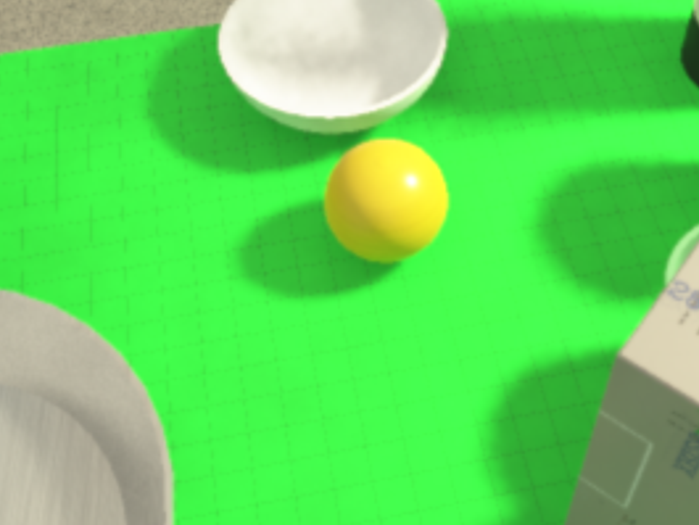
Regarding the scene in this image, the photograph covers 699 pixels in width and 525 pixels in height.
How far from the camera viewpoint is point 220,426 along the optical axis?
0.496m

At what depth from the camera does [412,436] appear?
48.7 centimetres

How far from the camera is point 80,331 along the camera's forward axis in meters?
0.477

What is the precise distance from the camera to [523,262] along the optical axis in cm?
53.8

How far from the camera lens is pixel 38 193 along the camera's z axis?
22.81 inches

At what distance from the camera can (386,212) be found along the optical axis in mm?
496

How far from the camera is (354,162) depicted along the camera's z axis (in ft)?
1.659
